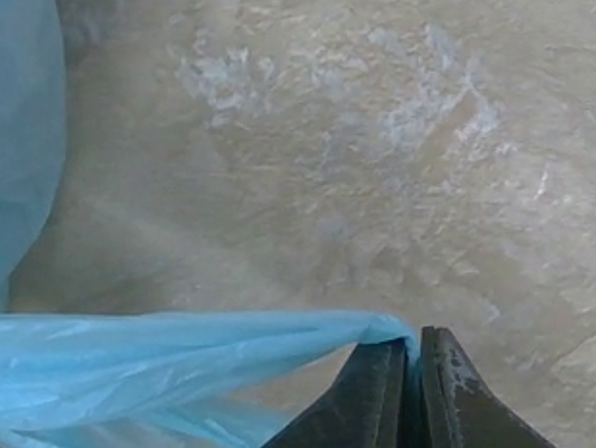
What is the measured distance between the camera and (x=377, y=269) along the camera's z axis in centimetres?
19.5

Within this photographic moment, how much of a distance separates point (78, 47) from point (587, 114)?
0.115 m

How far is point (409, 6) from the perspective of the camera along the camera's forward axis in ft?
0.607

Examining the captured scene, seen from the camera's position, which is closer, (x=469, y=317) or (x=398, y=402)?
(x=398, y=402)

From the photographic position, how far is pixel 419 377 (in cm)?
11.6

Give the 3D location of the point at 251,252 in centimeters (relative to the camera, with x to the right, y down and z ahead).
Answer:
(-1.0, 0.6, 19.7)

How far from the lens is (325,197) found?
0.193m

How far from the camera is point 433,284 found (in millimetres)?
194

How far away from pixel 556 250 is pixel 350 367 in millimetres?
90

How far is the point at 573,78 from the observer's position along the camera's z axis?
0.603 feet

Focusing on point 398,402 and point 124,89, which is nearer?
point 398,402

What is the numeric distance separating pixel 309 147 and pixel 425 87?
3.0 centimetres

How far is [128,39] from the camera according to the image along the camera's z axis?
0.629 feet

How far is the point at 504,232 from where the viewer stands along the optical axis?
0.191 m

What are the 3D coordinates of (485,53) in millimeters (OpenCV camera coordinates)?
(42, -39, 185)

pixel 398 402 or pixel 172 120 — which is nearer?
pixel 398 402

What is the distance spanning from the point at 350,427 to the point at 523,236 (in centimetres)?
10.8

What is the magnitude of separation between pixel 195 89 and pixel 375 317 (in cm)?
7.3

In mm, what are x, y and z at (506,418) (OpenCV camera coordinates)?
(25, 23, 97)

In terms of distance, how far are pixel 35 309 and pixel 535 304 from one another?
11.6 centimetres

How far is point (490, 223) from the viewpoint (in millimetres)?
191
